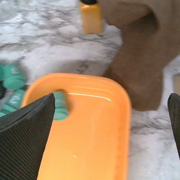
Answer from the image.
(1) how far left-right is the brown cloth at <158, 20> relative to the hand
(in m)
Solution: 0.064 m to the right or so.
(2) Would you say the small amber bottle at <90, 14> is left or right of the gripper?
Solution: Confirmed: left.
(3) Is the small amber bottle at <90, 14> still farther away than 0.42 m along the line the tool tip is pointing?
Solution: no
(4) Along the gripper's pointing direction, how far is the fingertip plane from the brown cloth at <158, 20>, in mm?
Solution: Still 140 mm.
